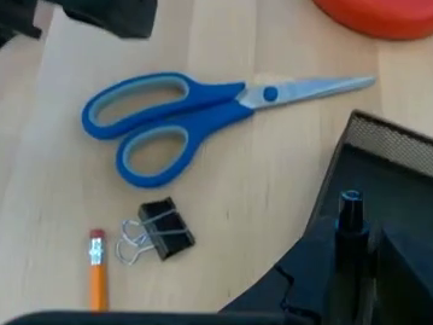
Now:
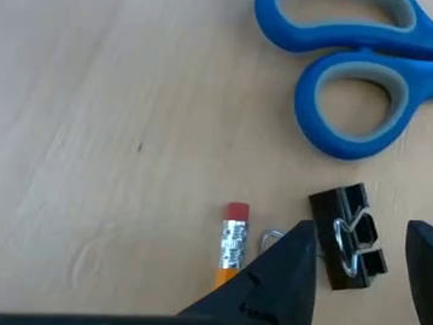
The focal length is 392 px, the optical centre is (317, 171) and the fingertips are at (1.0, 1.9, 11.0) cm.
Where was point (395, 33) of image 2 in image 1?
[174, 103]
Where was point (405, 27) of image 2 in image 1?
[183, 95]
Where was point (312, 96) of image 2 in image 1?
[122, 160]
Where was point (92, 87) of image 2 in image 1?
[9, 198]
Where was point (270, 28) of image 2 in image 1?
[93, 132]
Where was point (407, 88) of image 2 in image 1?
[186, 133]
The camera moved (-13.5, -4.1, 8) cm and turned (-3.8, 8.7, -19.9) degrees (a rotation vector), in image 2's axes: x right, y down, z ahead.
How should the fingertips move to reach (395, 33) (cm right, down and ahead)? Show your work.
In image 1: (174, 103)
Lens distortion: small
Corrected for the turn = (174, 103) rotated by (3.8, -8.7, 19.9) degrees = (140, 11)
Shift in x = 140 − 395 = -255 px
Pixels from centre = 140 − 317 = -177 px
Depth = (focal length × move right − pixels from centre × move ahead) ÷ shift = (392 × (-13.5) − (-177) × 8) ÷ (-255) = (-5292 − (-1416)) ÷ (-255) = -3876 ÷ (-255) = 15.2 cm
Right of the camera = (x − centre x) × depth ÷ focal length = (395 − 317) × 15.2 ÷ 392 = 3.0 cm
Down from the camera = (y − centre y) × depth ÷ focal length = (33 − 171) × 15.2 ÷ 392 = -5.4 cm
Offset = (right, down, depth) − fingertips = (3.0, -5.4, 15.2) − (1.0, 1.9, 11.0) = (2.0, -7.3, 4.2) cm
Between the fingers? no
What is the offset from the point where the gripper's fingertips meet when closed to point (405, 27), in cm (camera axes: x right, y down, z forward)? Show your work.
In image 1: (183, 95)
Lens distortion: small
Corrected for the turn = (183, 95) rotated by (3.8, -8.7, 19.9) degrees = (153, 7)
Shift in x = 153 − 405 = -252 px
Pixels from centre = 153 − 317 = -164 px
Depth = (focal length × move right − pixels from centre × move ahead) ÷ shift = (392 × (-13.5) − (-164) × 8) ÷ (-252) = (-5292 − (-1312)) ÷ (-252) = -3980 ÷ (-252) = 15.8 cm
Right of the camera = (x − centre x) × depth ÷ focal length = (405 − 317) × 15.8 ÷ 392 = 3.5 cm
Down from the camera = (y − centre y) × depth ÷ focal length = (27 − 171) × 15.8 ÷ 392 = -5.8 cm
Offset = (right, down, depth) − fingertips = (3.5, -5.8, 15.8) − (1.0, 1.9, 11.0) = (2.5, -7.7, 4.8) cm
Between the fingers? no
